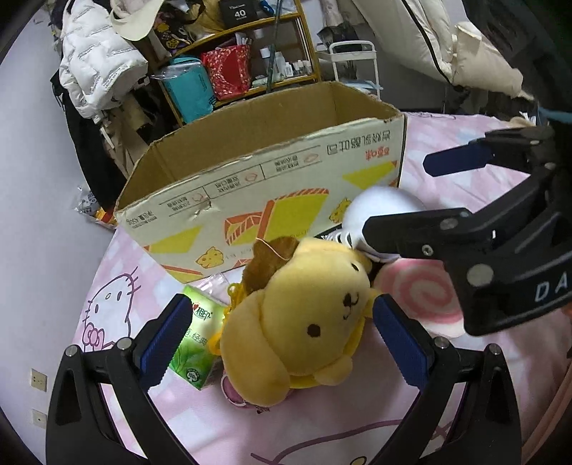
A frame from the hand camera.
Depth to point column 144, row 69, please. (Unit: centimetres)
50.4 cm
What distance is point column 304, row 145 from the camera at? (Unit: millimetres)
134 mm
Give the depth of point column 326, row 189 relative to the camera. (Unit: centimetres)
16.8 cm
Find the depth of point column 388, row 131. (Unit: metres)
0.140 m
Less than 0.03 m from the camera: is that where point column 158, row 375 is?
No
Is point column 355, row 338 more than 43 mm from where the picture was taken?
Yes
